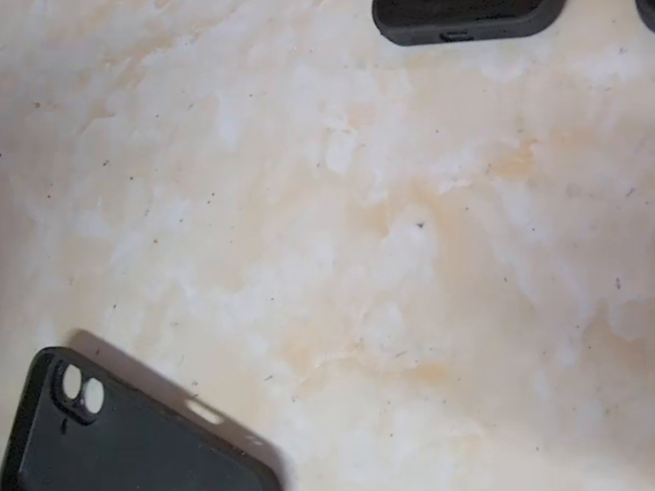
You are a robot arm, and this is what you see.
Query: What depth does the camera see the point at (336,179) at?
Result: I'd say 9.3in.
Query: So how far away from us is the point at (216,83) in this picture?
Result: About 11.4in from the camera.
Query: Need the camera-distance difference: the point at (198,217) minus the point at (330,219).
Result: Something like 1.7in.
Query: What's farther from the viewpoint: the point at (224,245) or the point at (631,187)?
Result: The point at (224,245), it's more distant.
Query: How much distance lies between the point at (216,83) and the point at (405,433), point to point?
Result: Estimated: 6.9in.
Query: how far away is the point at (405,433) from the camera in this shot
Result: The camera is 7.6in from the point at (405,433).
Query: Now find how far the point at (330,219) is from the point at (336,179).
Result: About 0.6in, straight-line.
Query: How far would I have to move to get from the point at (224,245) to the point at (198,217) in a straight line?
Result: Best guess: 0.8in.
